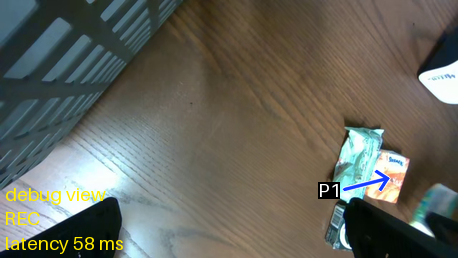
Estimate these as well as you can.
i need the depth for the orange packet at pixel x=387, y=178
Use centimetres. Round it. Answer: 35
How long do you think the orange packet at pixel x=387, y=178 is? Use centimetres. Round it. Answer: 8
